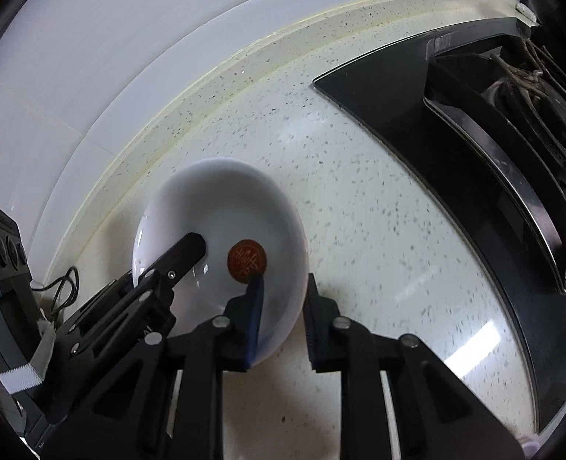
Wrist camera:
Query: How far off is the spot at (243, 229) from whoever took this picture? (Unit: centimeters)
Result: 14.6cm
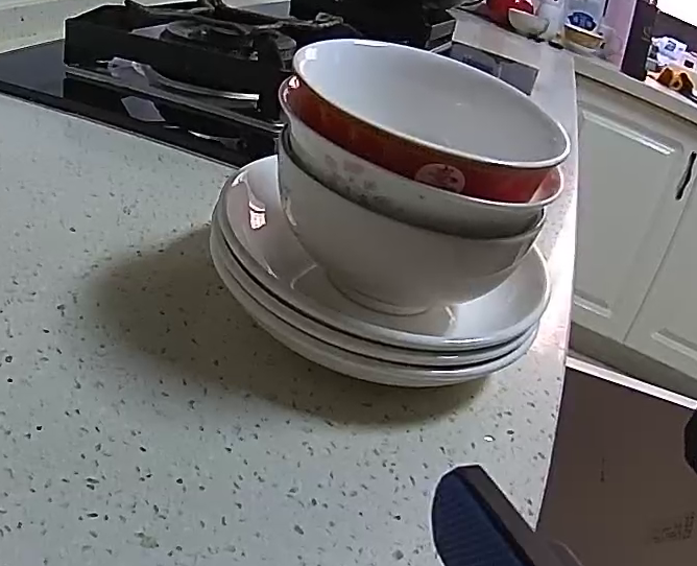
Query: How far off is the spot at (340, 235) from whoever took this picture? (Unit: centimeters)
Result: 21.9cm
